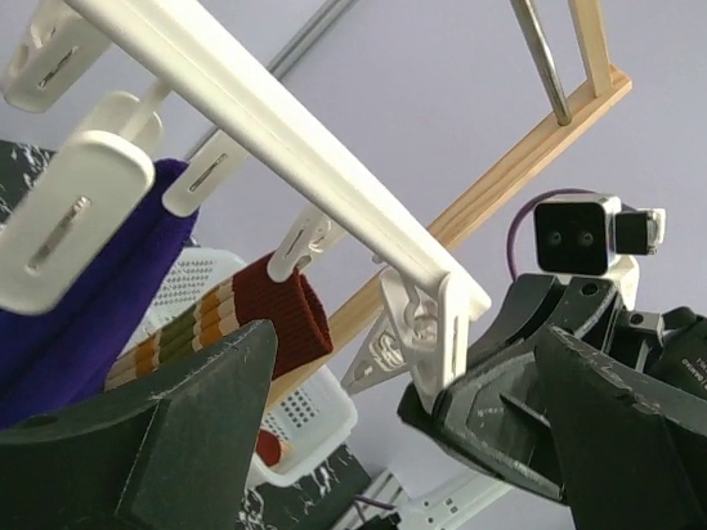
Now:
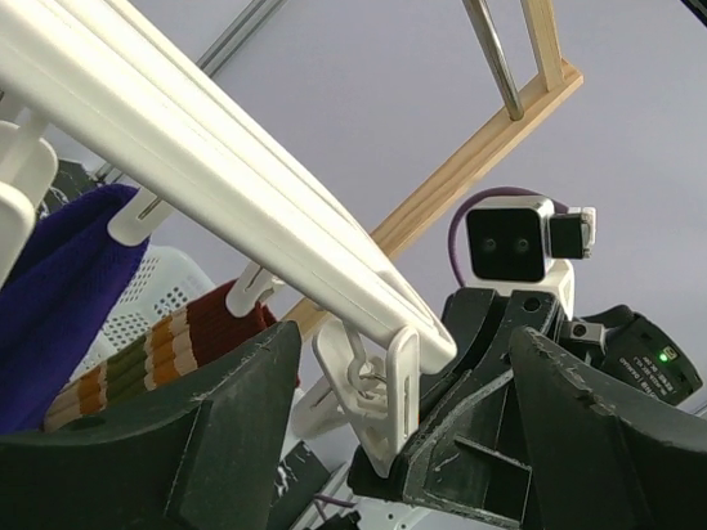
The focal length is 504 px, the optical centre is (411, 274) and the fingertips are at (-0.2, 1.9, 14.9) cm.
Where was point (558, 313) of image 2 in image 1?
[615, 300]
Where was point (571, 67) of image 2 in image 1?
[620, 73]
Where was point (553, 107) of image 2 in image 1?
[600, 112]
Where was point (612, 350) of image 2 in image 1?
[672, 350]
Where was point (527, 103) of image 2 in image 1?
[575, 108]
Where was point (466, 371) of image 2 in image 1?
[518, 339]
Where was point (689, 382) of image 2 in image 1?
out of view
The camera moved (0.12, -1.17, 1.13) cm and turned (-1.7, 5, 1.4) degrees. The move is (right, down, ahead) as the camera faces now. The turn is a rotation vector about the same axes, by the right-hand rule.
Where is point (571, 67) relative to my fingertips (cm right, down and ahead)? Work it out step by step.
Same point in image 1: (620, 73)
Lens distortion: small
With the camera's turn undone = (620, 73) rotated by (1.7, -5, -1.4) degrees = (567, 58)
Parallax in y = 58 - 67 = -9 px, too small to triangulate
Depth ≈ 33.1 cm
Right of the camera ≈ 10.6 cm
Down from the camera ≈ -13.8 cm
Offset = (right, down, depth) - fingertips = (10.6, -13.8, 33.1) - (-0.2, 1.9, 14.9) = (10.8, -15.7, 18.2) cm
If I closed now, would that point be between the fingertips? no
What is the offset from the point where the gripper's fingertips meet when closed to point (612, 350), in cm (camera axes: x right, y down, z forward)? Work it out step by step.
Same point in image 1: (672, 350)
Lens distortion: small
With the camera's turn undone = (672, 350) rotated by (1.7, -5, -1.4) degrees = (619, 326)
Parallax in y = 326 - 350 = -24 px
Pixels from centre = 326 - 274 = 52 px
Depth = (focal length · move down - pixels from centre · move ahead) / parallax = (504 · (-1.17) - 52 · 1.13) / (-24) = (-589.68 - 58.76) / (-24) = -648.44 / (-24) = 27.0 cm
Right of the camera = (x - centre x) · depth / focal length = (612 - 411) · 27.0 / 504 = 10.8 cm
Down from the camera = (y - centre y) · depth / focal length = (350 - 274) · 27.0 / 504 = 4.1 cm
Offset = (right, down, depth) - fingertips = (10.8, 4.1, 27.0) - (-0.2, 1.9, 14.9) = (11.0, 2.2, 12.1) cm
If I closed now, would that point be between the fingertips? no
